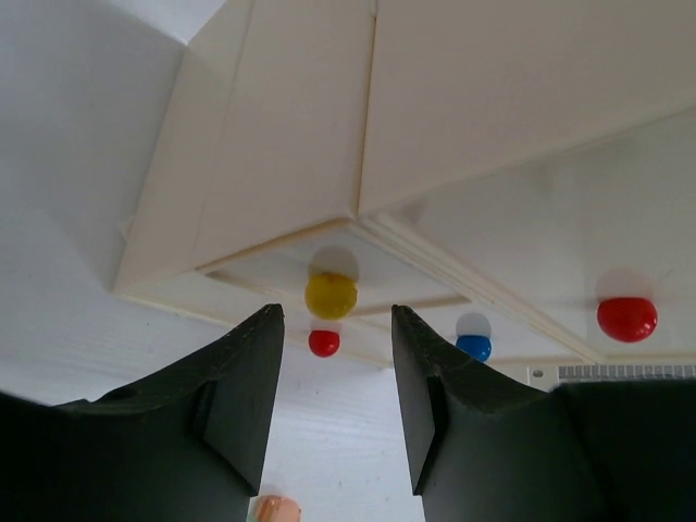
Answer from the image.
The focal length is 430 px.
Determine whether the spot at (x=563, y=37) is positioned at a distance of less than 100 millimeters from the camera. Yes or no?
Answer: yes
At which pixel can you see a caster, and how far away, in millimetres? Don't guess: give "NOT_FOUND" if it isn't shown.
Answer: NOT_FOUND
The spot at (x=52, y=170) is how far from the spot at (x=107, y=197)? Answer in a sentence.
Answer: Between the spot at (x=107, y=197) and the spot at (x=52, y=170), the distance is 26 millimeters.
Where in the image do you see a yellow knob, and how far from the camera (in millimetres)? Don't guess: give "NOT_FOUND" if it isn't shown.
Answer: (x=331, y=295), 149 millimeters
